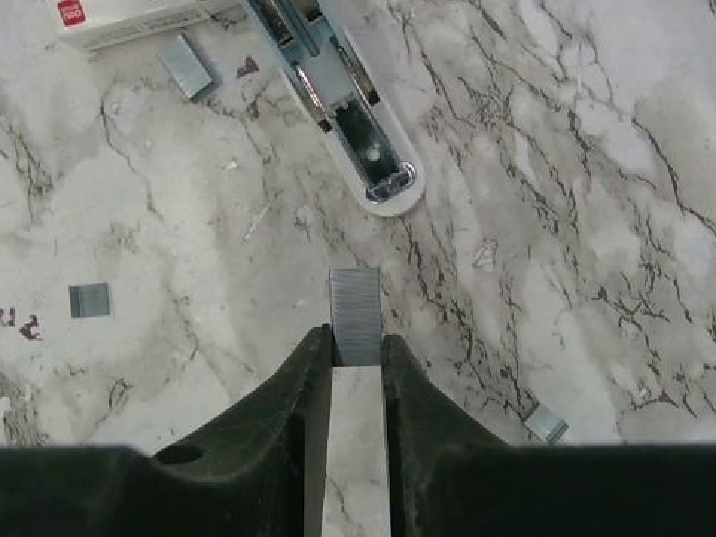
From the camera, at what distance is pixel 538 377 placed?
206mm

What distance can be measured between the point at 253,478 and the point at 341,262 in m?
0.16

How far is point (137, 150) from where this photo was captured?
0.23m

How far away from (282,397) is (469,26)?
166 millimetres

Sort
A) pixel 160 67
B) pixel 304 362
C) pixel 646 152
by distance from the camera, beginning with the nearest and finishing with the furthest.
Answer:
pixel 304 362, pixel 646 152, pixel 160 67

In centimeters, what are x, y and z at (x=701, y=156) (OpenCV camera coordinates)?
(12.0, -3.9, 19.7)

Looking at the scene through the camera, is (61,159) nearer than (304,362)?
No

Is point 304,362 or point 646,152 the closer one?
point 304,362

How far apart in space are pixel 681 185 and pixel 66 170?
0.769 feet

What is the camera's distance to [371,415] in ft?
0.71

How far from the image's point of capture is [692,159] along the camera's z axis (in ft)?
0.65

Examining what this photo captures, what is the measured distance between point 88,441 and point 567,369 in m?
0.19

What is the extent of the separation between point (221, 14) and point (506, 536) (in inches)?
9.28

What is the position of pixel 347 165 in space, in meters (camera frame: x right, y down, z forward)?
(-0.004, -0.038, 0.215)

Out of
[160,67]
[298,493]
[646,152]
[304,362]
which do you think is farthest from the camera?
[160,67]

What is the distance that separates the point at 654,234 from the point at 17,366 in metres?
0.25

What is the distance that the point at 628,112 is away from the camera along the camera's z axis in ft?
0.66

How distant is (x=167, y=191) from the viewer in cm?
23.1

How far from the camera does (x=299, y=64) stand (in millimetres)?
197

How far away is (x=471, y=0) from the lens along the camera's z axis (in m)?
0.21

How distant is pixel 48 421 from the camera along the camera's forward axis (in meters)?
0.24

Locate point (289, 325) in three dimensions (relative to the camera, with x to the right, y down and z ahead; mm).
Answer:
(-26, 21, 222)

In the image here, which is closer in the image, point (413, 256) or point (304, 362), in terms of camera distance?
point (304, 362)
